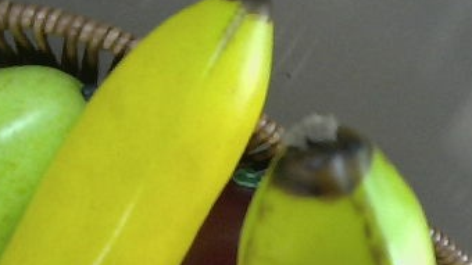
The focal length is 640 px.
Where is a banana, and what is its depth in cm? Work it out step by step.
Pixel: (136, 174)
Opposite edges: (58, 153), (198, 225)
Span in the image = √((198 - 58)² + (225 - 153)²) = 157 px
True span ≈ 3.7 cm
Depth = focal length · true span / span in the image = 640 · 3.7 / 157 = 15.1 cm
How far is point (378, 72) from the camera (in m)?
0.236
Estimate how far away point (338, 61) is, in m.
0.233
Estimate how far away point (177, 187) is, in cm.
14.2
